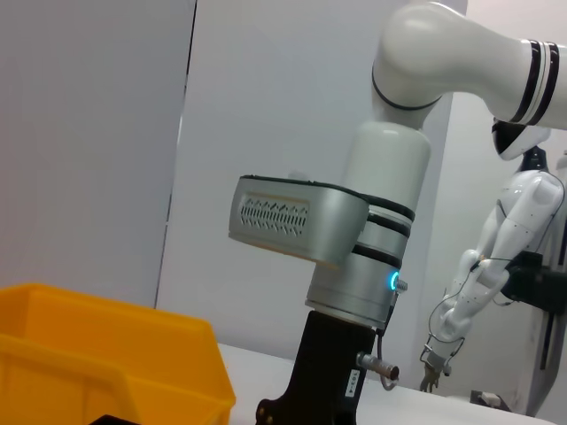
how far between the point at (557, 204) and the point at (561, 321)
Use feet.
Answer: 1.4
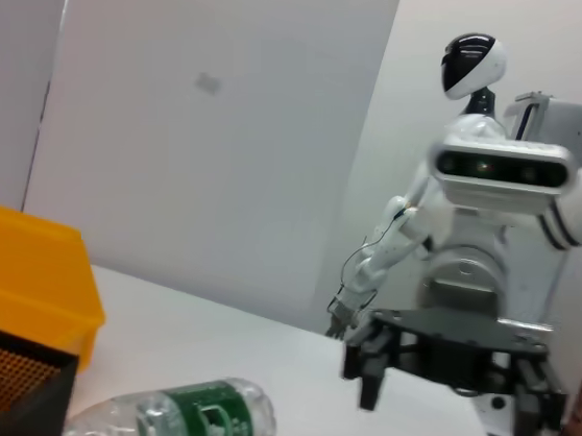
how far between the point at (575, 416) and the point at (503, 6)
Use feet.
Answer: 5.9
